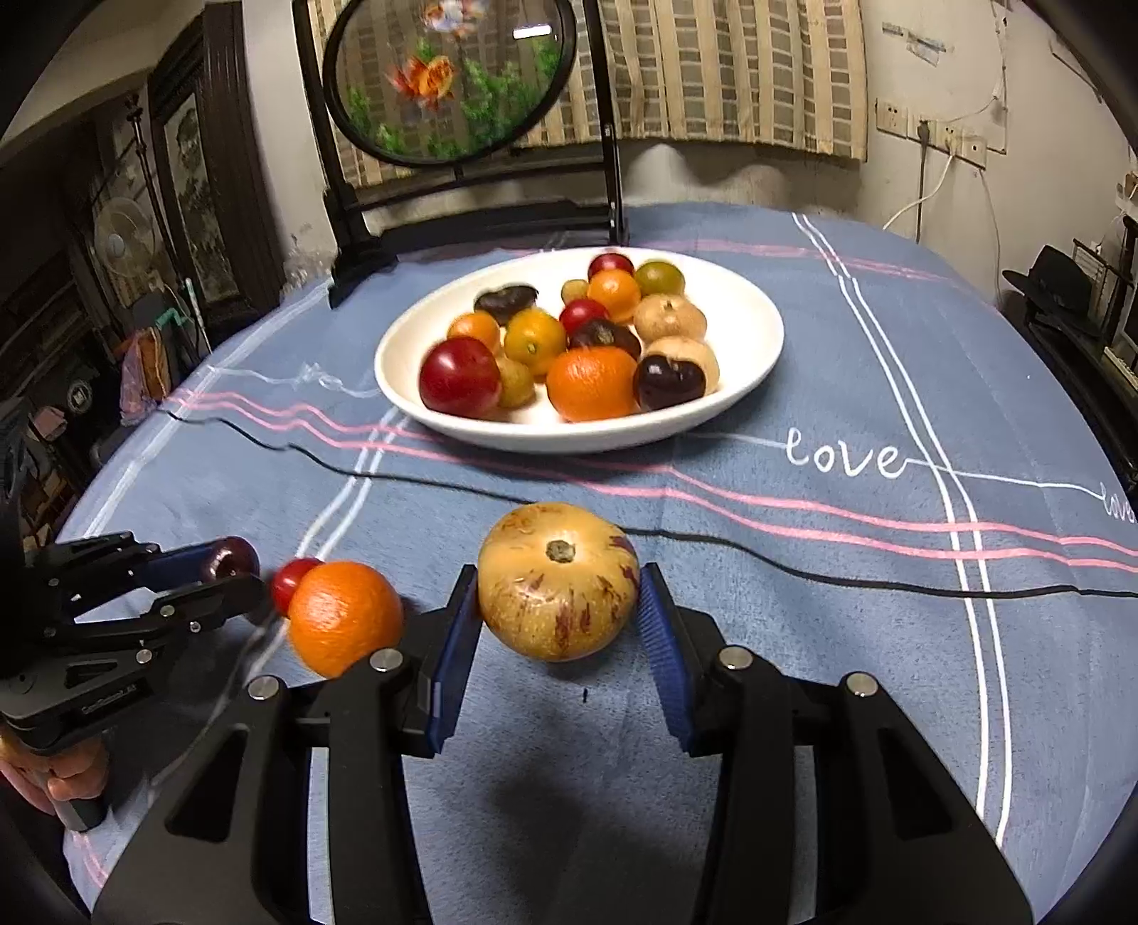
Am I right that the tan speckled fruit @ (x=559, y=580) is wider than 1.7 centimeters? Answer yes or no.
yes
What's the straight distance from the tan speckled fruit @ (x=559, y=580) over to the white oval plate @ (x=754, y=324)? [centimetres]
The distance is about 21.7 centimeters.
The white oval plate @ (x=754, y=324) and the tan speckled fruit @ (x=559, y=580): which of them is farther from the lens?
Farther: the white oval plate
